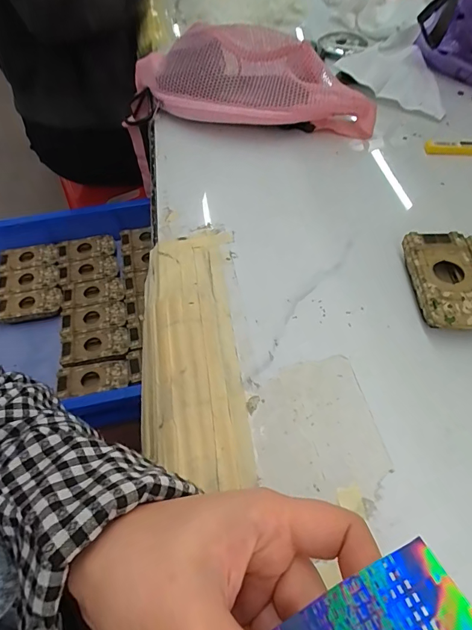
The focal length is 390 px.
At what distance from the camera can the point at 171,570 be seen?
138 millimetres

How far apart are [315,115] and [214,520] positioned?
0.462 meters

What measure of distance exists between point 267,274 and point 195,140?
0.777 ft

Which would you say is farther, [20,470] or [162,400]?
[162,400]

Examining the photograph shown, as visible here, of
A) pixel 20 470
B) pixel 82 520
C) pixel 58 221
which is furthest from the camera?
pixel 58 221

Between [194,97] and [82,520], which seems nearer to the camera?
[82,520]

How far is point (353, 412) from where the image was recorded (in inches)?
11.01

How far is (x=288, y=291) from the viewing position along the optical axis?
345 mm

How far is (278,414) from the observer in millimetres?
282

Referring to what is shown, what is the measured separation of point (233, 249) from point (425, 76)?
0.393m

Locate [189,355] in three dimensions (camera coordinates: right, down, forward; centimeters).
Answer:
(-3.6, 3.2, 30.4)

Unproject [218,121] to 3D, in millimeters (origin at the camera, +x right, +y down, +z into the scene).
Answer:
(-22, -237, 480)

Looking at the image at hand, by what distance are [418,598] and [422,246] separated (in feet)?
0.910

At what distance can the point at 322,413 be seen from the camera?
28.1 cm

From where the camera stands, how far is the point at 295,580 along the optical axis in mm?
158

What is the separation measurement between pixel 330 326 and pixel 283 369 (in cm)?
5.6

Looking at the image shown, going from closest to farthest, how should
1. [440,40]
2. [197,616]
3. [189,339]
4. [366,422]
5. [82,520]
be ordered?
[197,616], [82,520], [366,422], [189,339], [440,40]

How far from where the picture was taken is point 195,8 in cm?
74.5

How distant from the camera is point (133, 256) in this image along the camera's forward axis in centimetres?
66.4

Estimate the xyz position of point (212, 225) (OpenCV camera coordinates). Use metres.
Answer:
(-0.024, -0.091, 0.399)

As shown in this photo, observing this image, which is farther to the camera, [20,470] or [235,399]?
[235,399]

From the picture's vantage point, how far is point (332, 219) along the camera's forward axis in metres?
0.403

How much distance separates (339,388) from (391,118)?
0.387 meters
